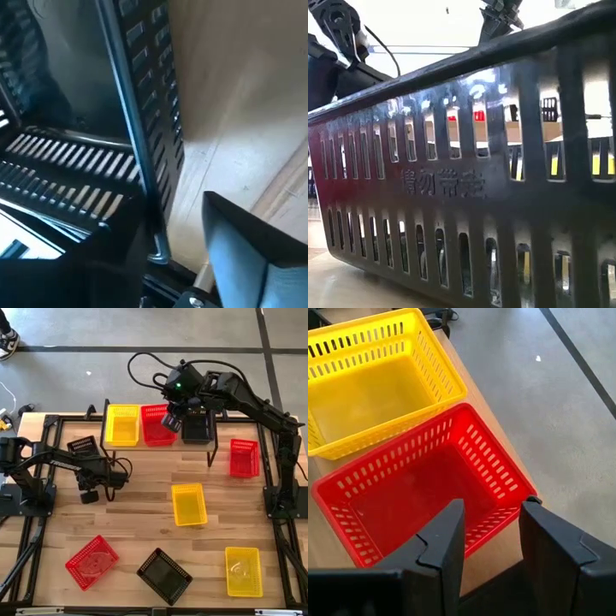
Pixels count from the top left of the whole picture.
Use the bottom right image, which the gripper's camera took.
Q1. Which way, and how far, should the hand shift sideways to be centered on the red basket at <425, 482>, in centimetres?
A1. 5.5 centimetres to the left.

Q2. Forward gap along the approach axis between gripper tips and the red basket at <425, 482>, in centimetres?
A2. 16.8 centimetres.

